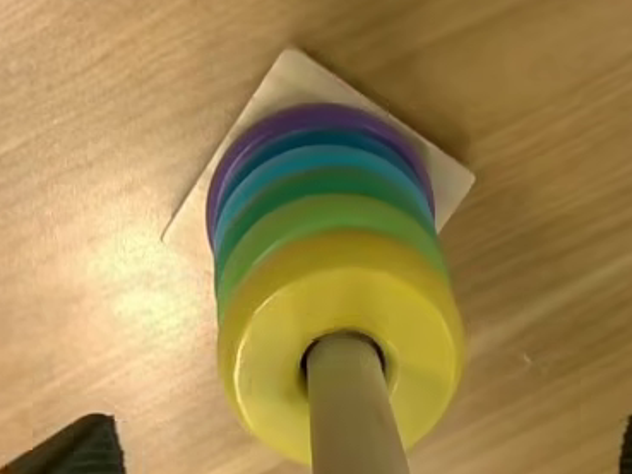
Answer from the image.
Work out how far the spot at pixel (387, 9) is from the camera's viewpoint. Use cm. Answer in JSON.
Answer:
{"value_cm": 24}
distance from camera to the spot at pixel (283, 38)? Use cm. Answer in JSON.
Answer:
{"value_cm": 24}
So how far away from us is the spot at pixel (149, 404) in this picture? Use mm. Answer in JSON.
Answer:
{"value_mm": 286}
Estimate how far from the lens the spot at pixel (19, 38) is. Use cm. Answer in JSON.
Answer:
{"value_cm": 24}
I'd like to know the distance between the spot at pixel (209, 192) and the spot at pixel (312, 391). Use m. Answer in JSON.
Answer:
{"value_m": 0.12}
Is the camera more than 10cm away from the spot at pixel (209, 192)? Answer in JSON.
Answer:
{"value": true}
